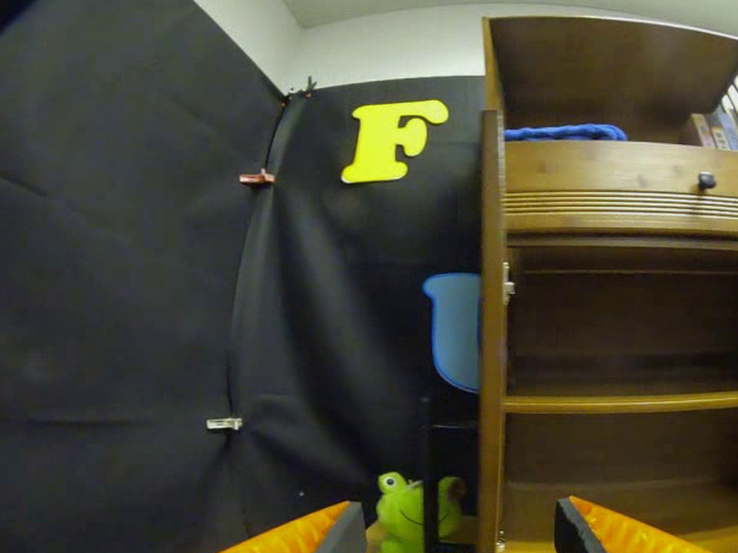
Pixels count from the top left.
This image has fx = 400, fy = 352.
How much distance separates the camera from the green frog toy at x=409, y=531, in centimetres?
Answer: Roughly 50.2 cm from the viewpoint.
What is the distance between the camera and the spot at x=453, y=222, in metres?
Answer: It's roughly 0.977 m from the lens.
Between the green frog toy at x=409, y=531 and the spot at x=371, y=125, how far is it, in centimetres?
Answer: They're about 116.2 cm apart.
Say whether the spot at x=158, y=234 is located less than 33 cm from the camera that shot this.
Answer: no
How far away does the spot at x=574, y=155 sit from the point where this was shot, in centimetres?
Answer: Roughly 45.4 cm from the viewpoint.
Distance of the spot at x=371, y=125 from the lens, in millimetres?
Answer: I'd estimate 1119 mm.
